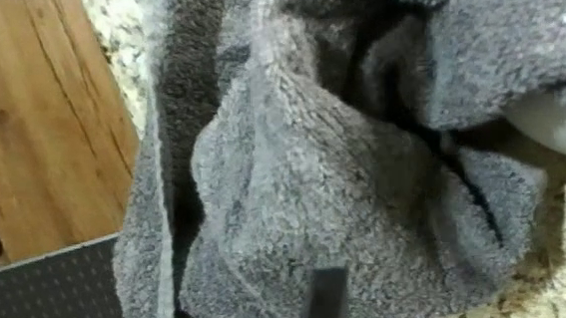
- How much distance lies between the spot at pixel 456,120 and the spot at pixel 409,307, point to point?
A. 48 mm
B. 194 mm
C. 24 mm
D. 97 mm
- D
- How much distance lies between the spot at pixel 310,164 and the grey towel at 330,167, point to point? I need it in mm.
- 7 mm.
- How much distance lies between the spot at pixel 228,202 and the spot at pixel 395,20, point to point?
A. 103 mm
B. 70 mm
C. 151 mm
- A
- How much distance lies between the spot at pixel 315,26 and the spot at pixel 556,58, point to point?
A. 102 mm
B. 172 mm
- A
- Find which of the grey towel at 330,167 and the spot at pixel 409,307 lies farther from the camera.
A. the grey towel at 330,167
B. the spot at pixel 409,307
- B
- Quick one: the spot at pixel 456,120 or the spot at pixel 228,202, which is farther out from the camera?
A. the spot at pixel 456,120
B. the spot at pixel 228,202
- B
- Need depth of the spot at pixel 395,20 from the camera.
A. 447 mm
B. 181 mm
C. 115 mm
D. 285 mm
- D
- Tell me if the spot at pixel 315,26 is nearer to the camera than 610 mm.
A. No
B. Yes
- B
